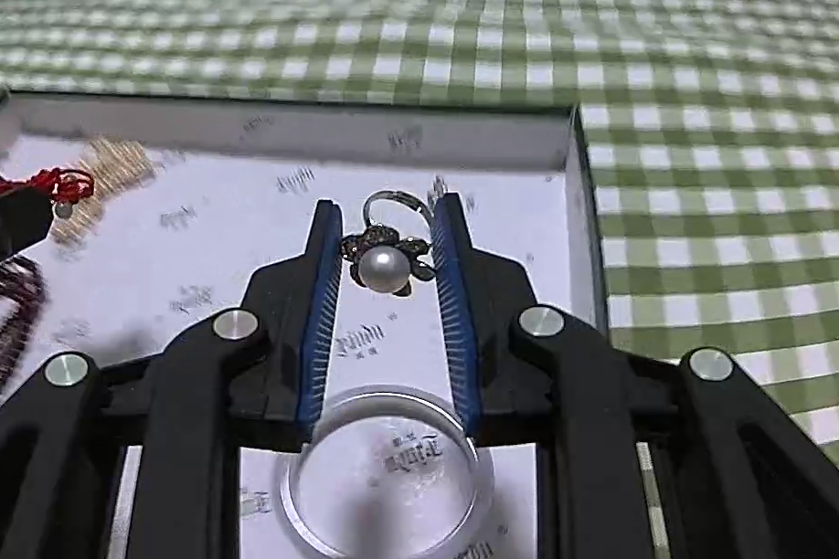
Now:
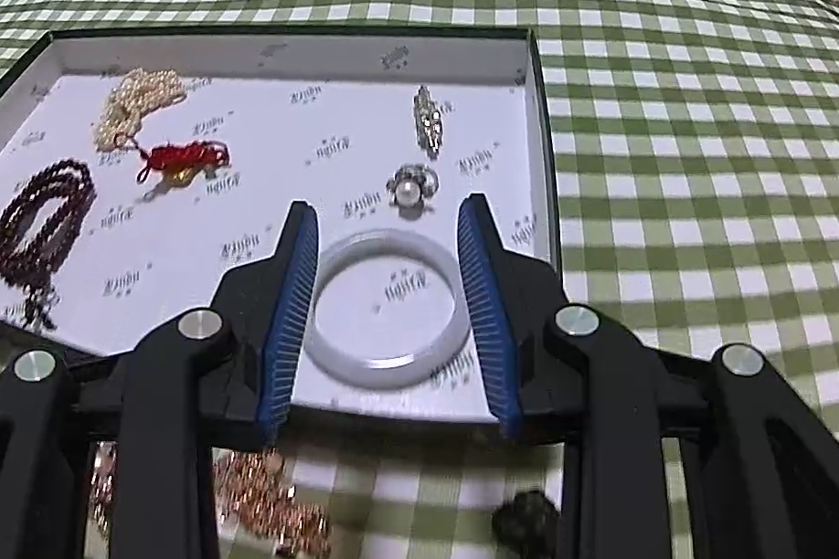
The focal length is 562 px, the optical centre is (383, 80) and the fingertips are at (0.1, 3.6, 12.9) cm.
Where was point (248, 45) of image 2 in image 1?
[227, 116]
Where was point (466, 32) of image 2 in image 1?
[492, 97]
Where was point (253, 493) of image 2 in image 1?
out of view
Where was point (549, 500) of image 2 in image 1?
out of view
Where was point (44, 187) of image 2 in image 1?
out of view
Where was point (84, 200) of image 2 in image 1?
[35, 307]
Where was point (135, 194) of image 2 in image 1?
[93, 302]
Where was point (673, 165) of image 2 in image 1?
[728, 225]
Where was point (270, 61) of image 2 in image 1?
[254, 136]
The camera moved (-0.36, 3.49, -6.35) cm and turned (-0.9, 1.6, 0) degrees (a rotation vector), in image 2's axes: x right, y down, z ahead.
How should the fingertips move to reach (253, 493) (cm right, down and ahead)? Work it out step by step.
Match in image 1: out of view, so can't triangulate
Depth by eye ~ 14.9 cm
Right of the camera ~ -4.4 cm
Down from the camera ~ 14.1 cm
From the fingertips = (right, down, depth) - fingertips = (-4.4, 14.1, 14.9) - (0.1, 3.6, 12.9) = (-4.5, 10.5, 2.0) cm
Between the fingers? no
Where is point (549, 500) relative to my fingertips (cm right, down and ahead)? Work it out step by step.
Match in image 1: out of view, so can't triangulate
Depth by eye ~ 13.7 cm
Right of the camera ~ 5.3 cm
Down from the camera ~ 13.5 cm
From the fingertips = (right, down, depth) - fingertips = (5.3, 13.5, 13.7) - (0.1, 3.6, 12.9) = (5.2, 9.9, 0.8) cm
Between the fingers? no
